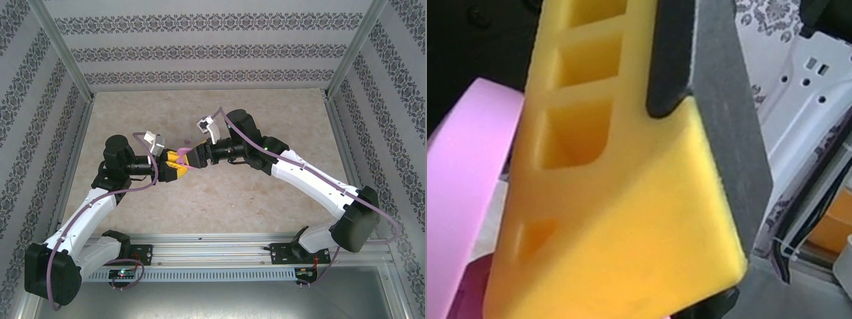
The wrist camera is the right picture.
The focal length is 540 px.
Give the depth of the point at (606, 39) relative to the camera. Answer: Roughly 8.0 cm
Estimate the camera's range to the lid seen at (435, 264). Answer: Roughly 5.7 cm
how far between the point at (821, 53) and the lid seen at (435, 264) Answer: Roughly 43.9 cm
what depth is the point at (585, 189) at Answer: Roughly 6.9 cm
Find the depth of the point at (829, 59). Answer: Roughly 45.2 cm
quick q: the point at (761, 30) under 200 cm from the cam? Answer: Yes
